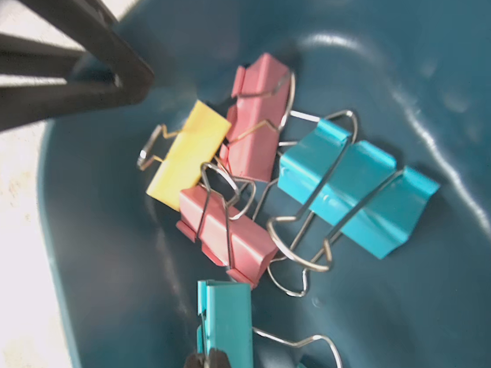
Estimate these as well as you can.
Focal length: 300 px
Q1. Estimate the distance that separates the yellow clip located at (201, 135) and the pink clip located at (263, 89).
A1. 3.5 cm

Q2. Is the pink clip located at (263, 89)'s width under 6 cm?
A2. yes

